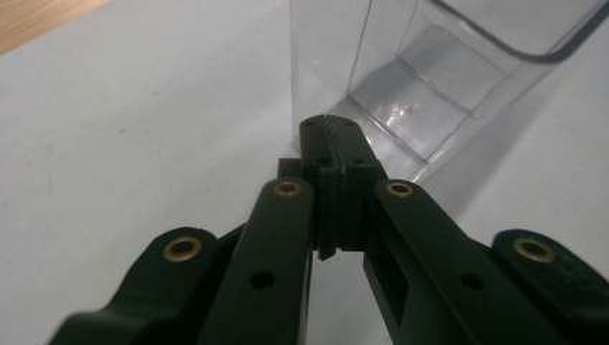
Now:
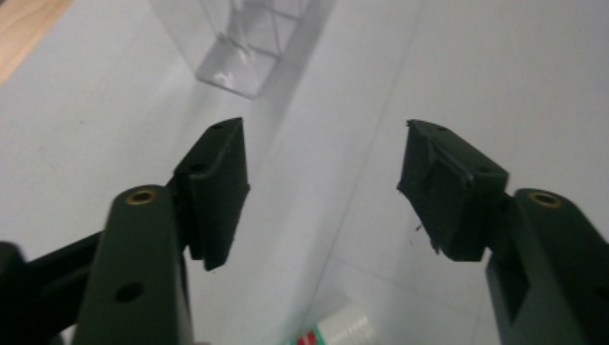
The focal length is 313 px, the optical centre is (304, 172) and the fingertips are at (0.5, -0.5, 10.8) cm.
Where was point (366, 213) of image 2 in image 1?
out of view
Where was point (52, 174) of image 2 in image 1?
[45, 196]
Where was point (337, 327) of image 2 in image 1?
out of view
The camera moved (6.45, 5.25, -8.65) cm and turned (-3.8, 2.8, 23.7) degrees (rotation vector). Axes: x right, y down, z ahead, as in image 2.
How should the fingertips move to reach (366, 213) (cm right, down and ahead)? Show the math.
In image 1: out of view, so can't triangulate
Estimated depth: about 20.2 cm
Right of the camera = (x - centre x) * depth / focal length = (366 - 304) * 20.2 / 313 = 4.0 cm
Down from the camera = (y - centre y) * depth / focal length = (213 - 172) * 20.2 / 313 = 2.6 cm
From the fingertips = (right, down, depth) - fingertips = (4.0, 2.6, 20.2) - (0.5, -0.5, 10.8) = (3.5, 3.1, 9.4) cm
Between the fingers? no
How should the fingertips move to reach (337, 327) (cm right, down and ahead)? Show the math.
In image 1: out of view, so can't triangulate
Estimated depth: about 16.3 cm
Right of the camera = (x - centre x) * depth / focal length = (337 - 304) * 16.3 / 313 = 1.7 cm
Down from the camera = (y - centre y) * depth / focal length = (327 - 172) * 16.3 / 313 = 8.1 cm
From the fingertips = (right, down, depth) - fingertips = (1.7, 8.1, 16.3) - (0.5, -0.5, 10.8) = (1.2, 8.6, 5.5) cm
Between the fingers? no
